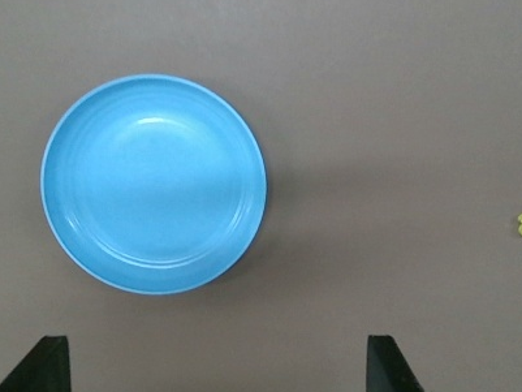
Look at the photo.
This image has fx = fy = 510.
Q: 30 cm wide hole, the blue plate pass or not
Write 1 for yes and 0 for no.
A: 1
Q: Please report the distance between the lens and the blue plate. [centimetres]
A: 46.2 cm
